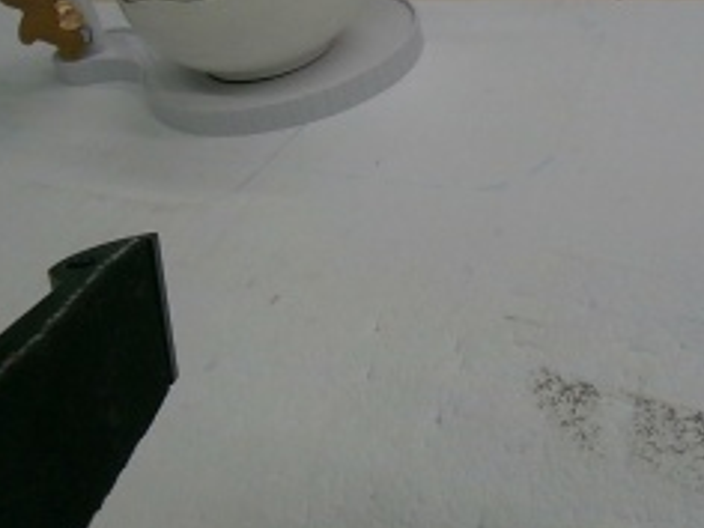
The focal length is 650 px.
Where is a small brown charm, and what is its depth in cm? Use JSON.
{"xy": [52, 22], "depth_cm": 40.8}
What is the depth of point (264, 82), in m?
0.346
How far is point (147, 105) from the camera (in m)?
0.380
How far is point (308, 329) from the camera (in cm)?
21.9
